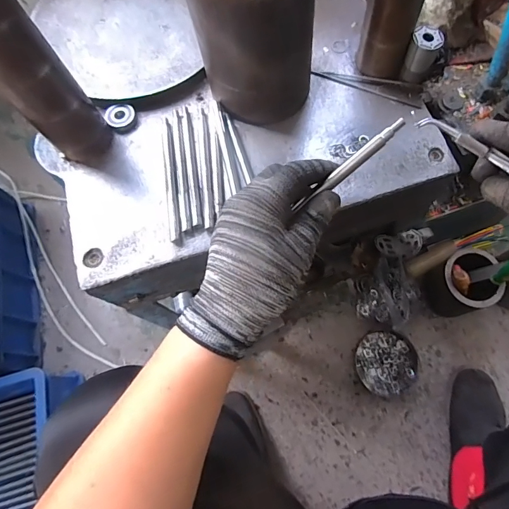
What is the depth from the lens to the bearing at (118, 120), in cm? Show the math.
Edges: (103, 117), (137, 117)
Physical span parallel to the image plane ≈ 4.3 cm
Span in pixels = 137 − 103 = 34 px
Focal length ≈ 390 px
Depth = focal length × physical span / span in pixels = 390 × 4.3 / 34 = 49.3 cm
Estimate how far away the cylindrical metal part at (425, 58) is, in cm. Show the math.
Edges: (433, 27), (414, 84)
Physical span parallel to the image plane ≈ 7.7 cm
Span in pixels = √((433 − 414)² + (84 − 27)²) = 60 px
Depth = focal length × physical span / span in pixels = 390 × 7.7 / 60 = 50.0 cm
